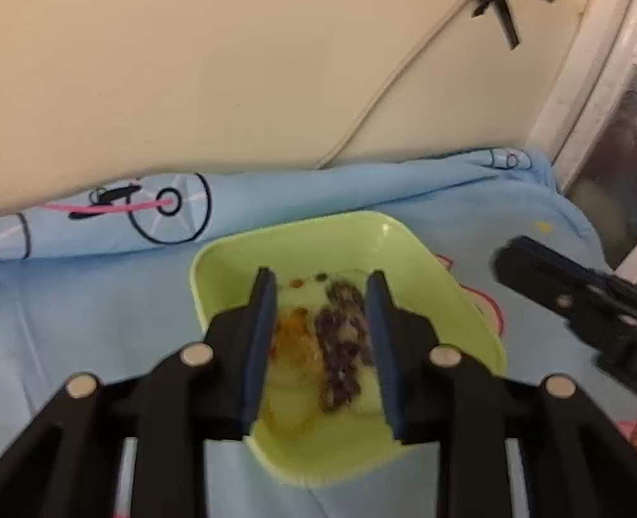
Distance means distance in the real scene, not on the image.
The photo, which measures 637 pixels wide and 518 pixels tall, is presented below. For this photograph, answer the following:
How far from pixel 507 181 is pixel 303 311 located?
1.081ft

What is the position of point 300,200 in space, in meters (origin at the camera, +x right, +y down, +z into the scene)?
(-0.016, -0.052, 0.342)

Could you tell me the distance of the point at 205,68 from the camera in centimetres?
24.7

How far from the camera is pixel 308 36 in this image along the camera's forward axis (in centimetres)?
26.2

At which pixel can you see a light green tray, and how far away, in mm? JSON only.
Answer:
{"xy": [446, 298], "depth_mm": 281}

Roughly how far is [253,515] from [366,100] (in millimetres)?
345

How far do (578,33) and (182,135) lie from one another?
55.2 cm

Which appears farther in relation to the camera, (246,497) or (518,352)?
(518,352)

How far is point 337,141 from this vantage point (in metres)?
0.36

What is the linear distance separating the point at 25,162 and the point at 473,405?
0.31 meters

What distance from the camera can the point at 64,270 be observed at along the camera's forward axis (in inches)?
10.21

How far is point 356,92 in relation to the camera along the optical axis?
32.6 centimetres

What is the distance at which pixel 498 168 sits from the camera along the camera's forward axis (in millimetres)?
459

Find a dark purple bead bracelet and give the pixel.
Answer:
(343, 349)

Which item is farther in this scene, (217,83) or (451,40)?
(451,40)

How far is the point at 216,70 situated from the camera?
0.25m

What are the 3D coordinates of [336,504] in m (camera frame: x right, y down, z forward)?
(0.011, 0.154, 0.206)

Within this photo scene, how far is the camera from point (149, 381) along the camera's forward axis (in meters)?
0.07

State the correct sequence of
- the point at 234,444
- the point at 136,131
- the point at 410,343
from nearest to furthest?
the point at 410,343, the point at 234,444, the point at 136,131

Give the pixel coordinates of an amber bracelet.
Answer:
(292, 355)
